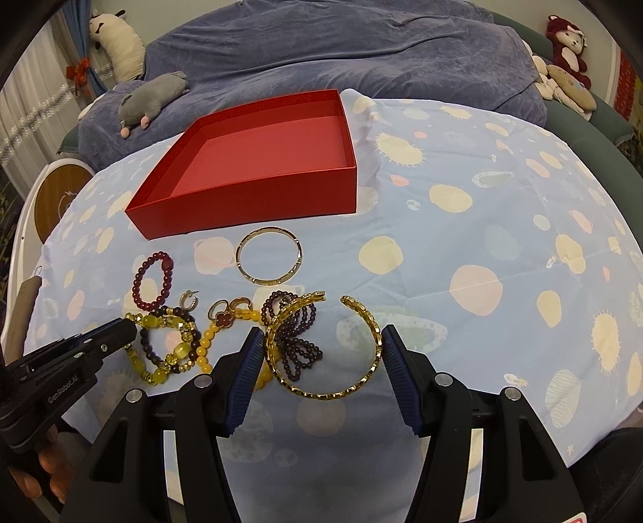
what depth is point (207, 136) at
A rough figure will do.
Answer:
Approximately 36 cm.
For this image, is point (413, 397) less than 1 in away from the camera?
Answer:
Nope.
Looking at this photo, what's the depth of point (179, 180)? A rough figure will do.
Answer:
Its depth is about 30 cm.
